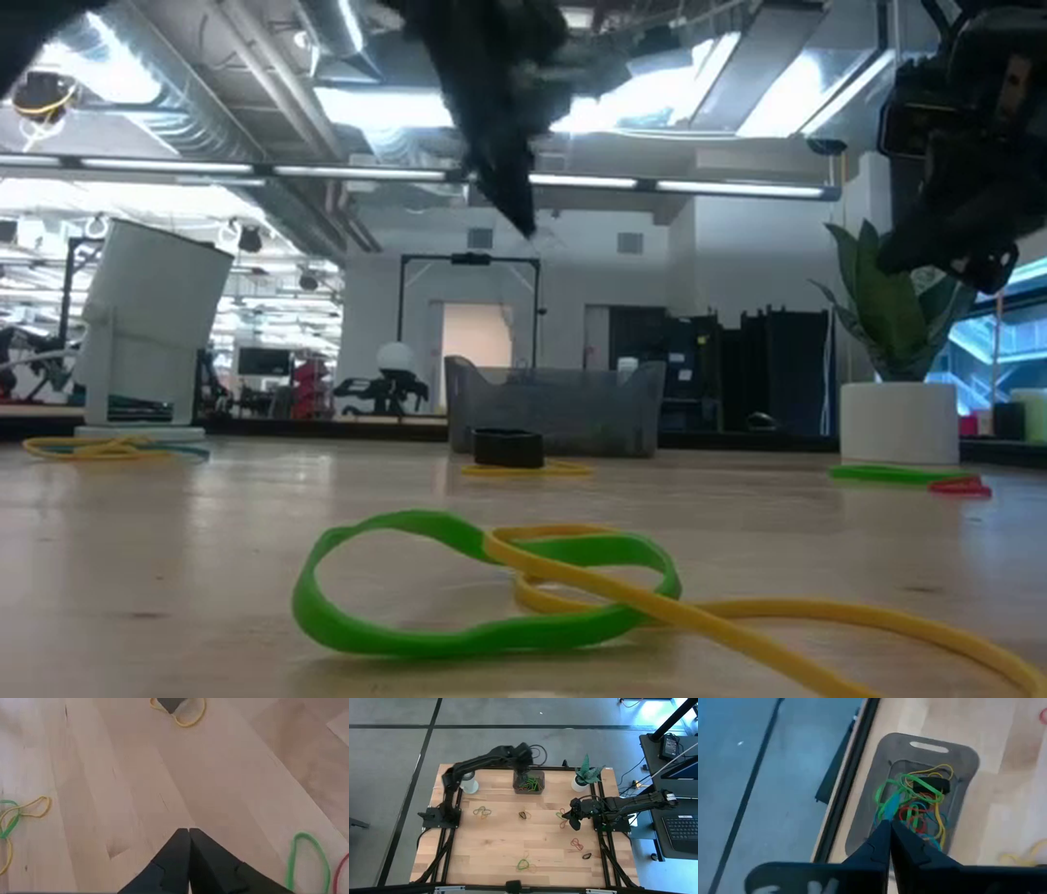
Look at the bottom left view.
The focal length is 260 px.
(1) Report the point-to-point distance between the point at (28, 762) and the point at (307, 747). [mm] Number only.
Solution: 364
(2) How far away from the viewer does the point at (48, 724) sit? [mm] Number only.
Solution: 403
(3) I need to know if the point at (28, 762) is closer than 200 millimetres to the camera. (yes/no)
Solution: no
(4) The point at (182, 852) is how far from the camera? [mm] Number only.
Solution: 81
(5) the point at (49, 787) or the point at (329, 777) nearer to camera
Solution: point at (329, 777)
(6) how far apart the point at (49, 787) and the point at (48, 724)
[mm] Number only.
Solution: 121
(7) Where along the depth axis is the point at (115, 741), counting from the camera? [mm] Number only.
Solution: 330
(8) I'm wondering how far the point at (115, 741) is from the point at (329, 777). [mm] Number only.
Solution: 234
